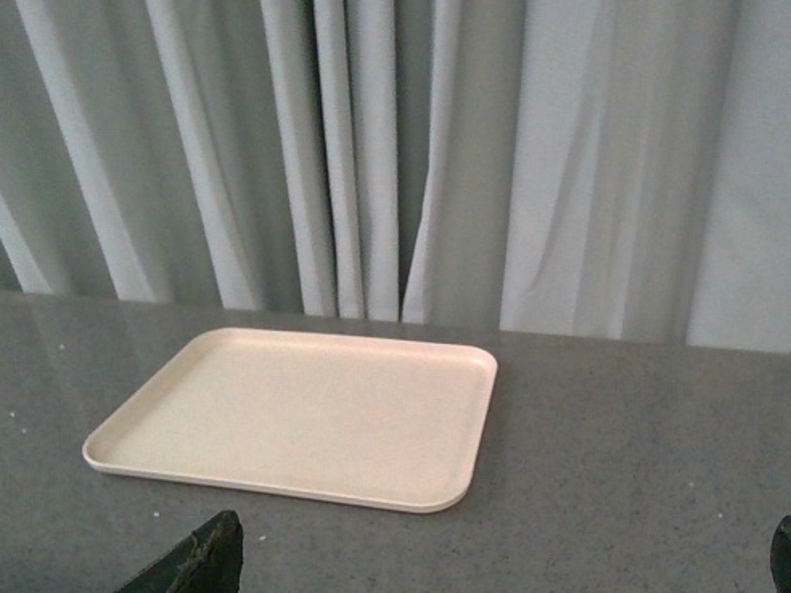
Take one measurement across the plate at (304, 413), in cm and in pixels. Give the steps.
Real span ≈ 30.6 cm
Opposite edges: (138, 390), (481, 434)
Span in the image = √((481 − 138)² + (434 − 390)²) = 346 px
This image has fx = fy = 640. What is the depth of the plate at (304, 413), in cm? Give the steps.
Distance from the camera = focal length × real span / span in the image = 640 × 30.6 / 346 = 56.6 cm
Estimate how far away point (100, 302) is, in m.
0.758
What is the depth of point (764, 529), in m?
0.437
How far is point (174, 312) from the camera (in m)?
0.732
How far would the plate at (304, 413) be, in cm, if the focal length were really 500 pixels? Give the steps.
Distance from the camera = focal length × real span / span in the image = 500 × 30.6 / 346 = 44.2 cm
